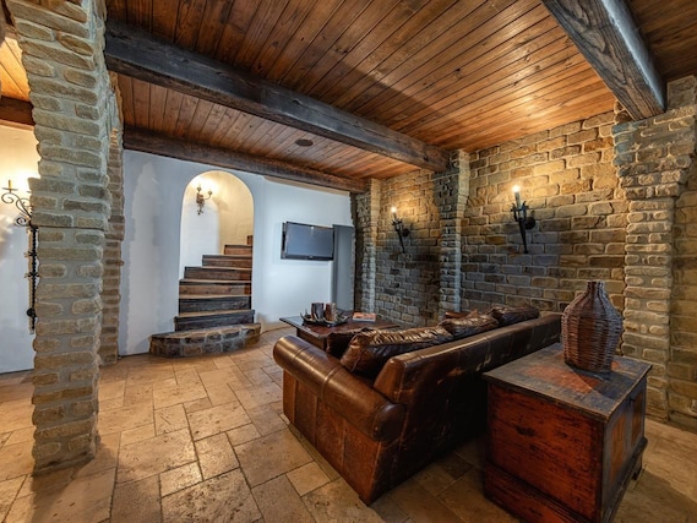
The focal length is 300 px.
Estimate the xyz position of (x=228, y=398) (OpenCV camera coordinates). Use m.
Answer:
(-1.01, 1.15, 2.49)

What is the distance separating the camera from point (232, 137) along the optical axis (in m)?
3.47

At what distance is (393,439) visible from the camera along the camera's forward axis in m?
1.40

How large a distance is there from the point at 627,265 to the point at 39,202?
3930mm

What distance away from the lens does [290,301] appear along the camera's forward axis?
16.7 ft

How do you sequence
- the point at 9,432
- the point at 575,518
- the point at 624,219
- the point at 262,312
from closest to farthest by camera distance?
the point at 575,518 < the point at 9,432 < the point at 624,219 < the point at 262,312

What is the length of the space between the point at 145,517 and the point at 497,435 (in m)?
1.73

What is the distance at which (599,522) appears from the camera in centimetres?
120

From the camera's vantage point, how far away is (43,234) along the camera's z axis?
1.54 meters

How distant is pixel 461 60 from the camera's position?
2024mm

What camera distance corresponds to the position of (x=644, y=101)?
6.62 ft

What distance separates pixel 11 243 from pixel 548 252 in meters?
5.24

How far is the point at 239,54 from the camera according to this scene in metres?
2.05

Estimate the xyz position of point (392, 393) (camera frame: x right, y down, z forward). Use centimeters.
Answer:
(20, 61, 138)

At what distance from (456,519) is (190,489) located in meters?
1.35

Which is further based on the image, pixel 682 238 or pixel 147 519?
pixel 682 238

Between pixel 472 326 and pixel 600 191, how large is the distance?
1990 millimetres

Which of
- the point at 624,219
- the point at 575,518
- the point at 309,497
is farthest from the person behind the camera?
the point at 624,219

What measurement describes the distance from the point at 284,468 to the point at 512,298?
2763 millimetres

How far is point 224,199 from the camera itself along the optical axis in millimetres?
5658

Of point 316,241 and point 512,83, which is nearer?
point 512,83

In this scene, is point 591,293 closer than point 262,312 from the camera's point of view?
Yes

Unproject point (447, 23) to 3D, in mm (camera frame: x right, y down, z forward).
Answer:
(575, -1380, 1720)
